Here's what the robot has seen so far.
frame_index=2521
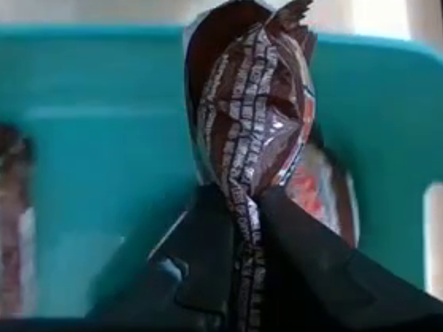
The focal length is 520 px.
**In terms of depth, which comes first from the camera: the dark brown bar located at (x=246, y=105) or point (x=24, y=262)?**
dark brown bar located at (x=246, y=105)

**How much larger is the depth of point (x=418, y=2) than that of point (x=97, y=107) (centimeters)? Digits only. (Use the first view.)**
5.8

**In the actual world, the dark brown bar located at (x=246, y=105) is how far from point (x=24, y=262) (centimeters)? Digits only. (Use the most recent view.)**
12.1

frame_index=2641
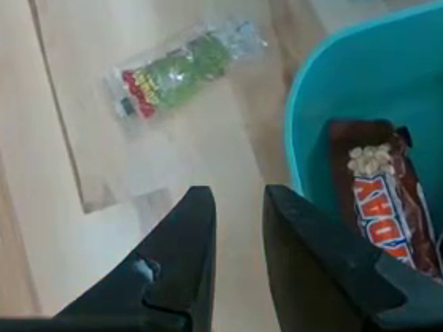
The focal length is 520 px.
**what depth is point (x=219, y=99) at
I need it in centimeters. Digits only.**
25.6

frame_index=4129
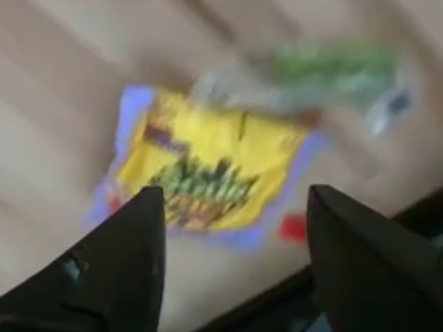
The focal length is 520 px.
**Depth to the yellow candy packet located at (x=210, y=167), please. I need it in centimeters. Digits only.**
18.9

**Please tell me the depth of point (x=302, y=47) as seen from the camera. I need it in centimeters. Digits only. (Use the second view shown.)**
25.7

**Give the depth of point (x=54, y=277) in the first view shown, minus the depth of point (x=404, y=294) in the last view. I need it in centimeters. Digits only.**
13.0

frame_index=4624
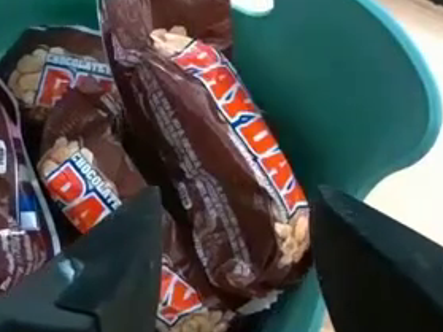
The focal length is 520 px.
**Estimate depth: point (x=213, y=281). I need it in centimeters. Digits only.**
14.5

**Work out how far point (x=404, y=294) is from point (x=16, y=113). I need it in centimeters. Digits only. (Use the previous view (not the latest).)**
17.2

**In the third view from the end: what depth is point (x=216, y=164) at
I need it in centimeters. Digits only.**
25.1

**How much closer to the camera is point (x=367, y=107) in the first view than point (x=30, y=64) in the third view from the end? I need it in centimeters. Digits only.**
6.5

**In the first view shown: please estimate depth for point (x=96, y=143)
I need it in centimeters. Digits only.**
20.5

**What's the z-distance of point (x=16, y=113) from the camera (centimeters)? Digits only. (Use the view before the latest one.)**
20.2

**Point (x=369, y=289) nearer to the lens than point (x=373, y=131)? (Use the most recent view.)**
Yes

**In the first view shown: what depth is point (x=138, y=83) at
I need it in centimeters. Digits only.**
18.1

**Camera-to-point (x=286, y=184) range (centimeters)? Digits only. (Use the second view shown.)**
24.7

